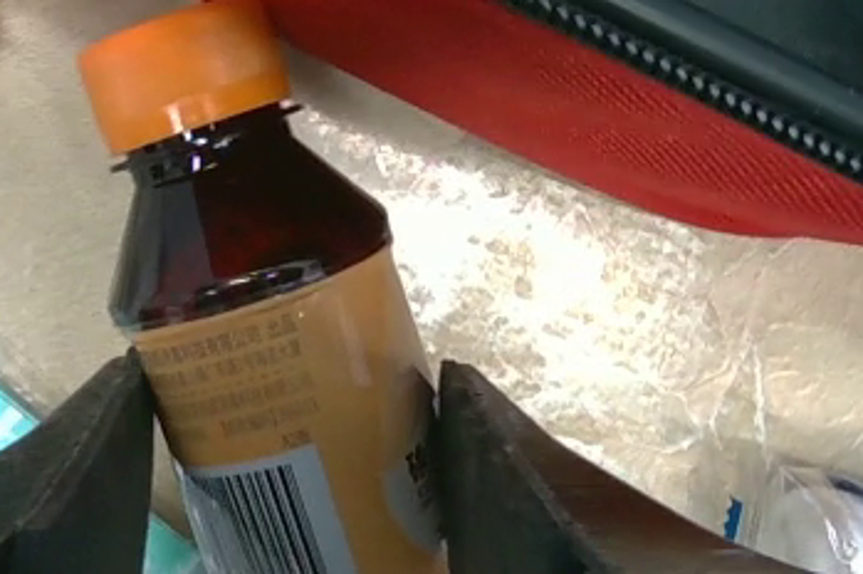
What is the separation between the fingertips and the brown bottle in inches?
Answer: 1.1
